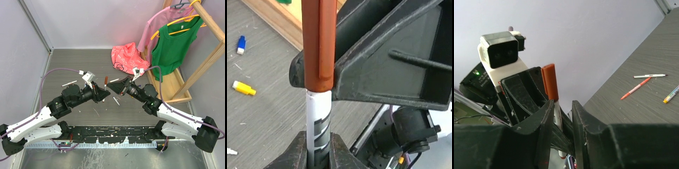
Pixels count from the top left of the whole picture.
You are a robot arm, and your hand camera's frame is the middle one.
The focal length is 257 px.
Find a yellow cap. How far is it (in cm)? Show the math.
Location: (243, 88)
Endpoints: (232, 83), (255, 93)
Size in the image = √((255 − 232)² + (93 − 83)²) = 25 px
Physical size ≈ 4.2 cm
Depth = focal length × physical size / size in the image = 257 × 4.2 / 25 = 43.2 cm
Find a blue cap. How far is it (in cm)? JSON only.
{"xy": [241, 46], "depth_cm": 48.5}
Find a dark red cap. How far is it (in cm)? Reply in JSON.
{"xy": [318, 22], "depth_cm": 8.1}
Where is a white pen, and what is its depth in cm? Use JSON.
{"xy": [318, 123], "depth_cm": 10.2}
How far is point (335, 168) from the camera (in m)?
0.094
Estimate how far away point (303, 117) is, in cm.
50.4
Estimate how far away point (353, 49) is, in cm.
11.2
